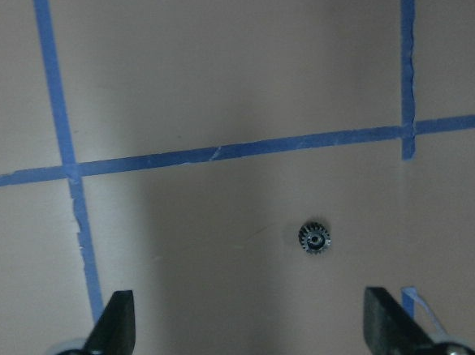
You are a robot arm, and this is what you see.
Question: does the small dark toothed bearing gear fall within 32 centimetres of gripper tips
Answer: Yes.

